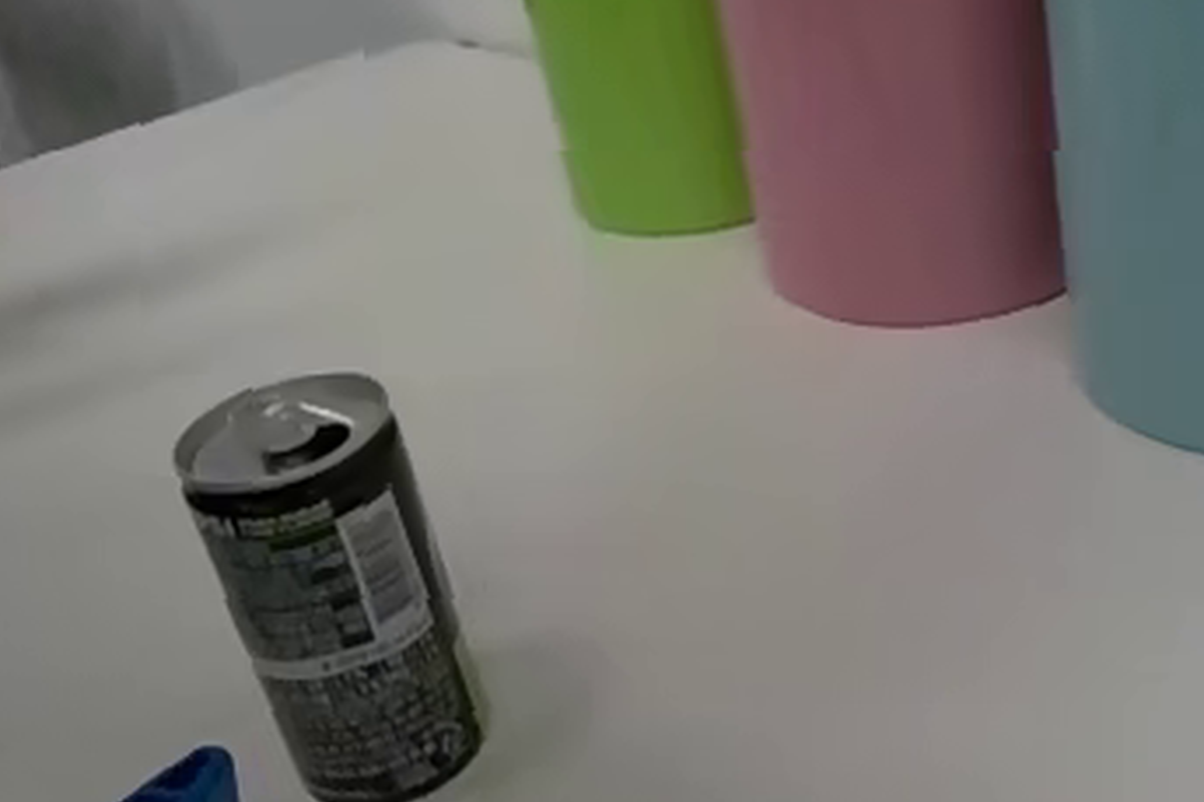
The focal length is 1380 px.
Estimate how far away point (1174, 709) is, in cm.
34.6
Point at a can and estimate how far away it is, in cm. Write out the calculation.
Location: (337, 597)
Opposite edges: (237, 626), (439, 558)
Size in pixels = √((439 - 237)² + (626 - 558)²) = 213 px
Actual size ≈ 5.0 cm
Depth = focal length · actual size / size in pixels = 1380 · 5.0 / 213 = 32.4 cm
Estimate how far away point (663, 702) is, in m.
0.378
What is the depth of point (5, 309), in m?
0.733
